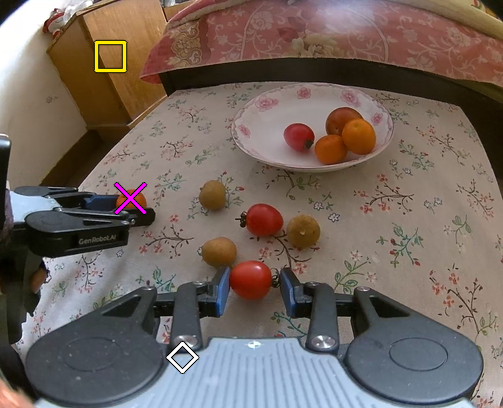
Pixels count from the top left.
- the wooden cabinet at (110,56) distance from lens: 54.7 centimetres.
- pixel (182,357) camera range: 5.0 centimetres.
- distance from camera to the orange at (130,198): 22.8 centimetres.
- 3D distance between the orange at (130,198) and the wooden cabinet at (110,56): 72.0 centimetres.
